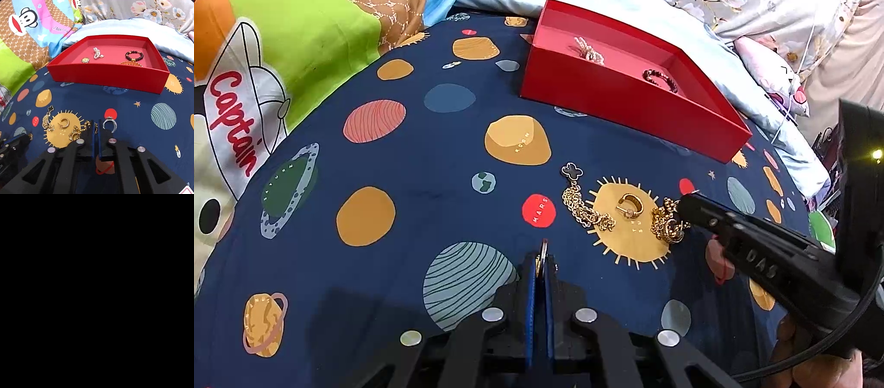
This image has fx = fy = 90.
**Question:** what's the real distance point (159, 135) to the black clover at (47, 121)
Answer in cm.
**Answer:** around 18.1 centimeters

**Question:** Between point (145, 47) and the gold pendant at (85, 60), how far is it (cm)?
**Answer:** around 22.8 centimeters

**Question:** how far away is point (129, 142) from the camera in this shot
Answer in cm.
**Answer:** around 10.4 centimeters

